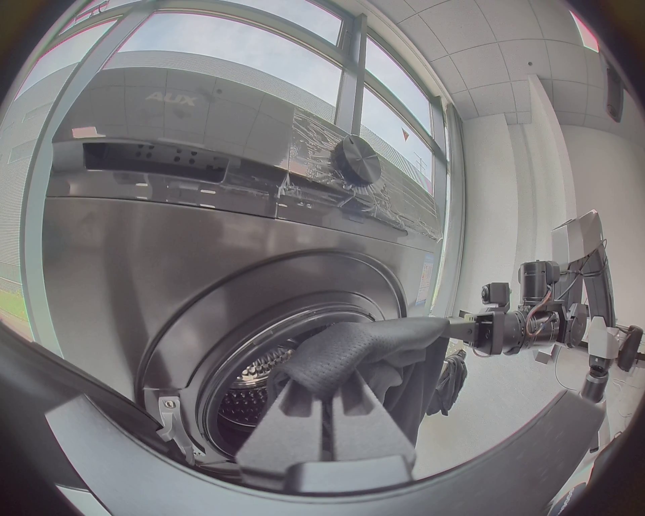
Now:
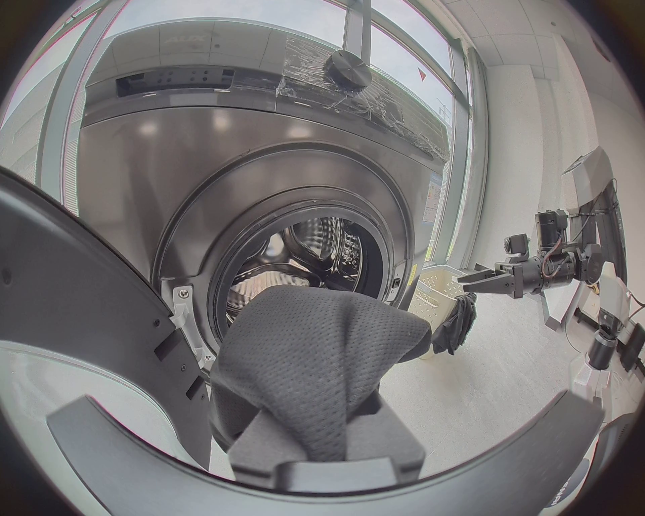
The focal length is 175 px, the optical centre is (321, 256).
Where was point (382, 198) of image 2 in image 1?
[380, 291]
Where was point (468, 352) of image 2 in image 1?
[461, 407]
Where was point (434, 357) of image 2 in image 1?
[428, 419]
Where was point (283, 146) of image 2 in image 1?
[284, 255]
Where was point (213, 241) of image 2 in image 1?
[202, 357]
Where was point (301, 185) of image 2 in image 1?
[301, 295]
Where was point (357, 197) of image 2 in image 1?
[357, 296]
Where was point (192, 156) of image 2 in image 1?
[178, 268]
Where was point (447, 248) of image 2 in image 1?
[431, 300]
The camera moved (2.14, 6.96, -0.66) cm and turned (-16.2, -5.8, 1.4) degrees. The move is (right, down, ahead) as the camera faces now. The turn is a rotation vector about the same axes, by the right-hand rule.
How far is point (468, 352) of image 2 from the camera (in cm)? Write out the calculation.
Match in image 1: (461, 407)
Lens distortion: too large to triangulate
Depth: about 69.8 cm
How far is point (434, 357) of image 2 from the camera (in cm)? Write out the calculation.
Match in image 1: (428, 419)
Lens distortion: too large to triangulate
Depth: about 69.3 cm
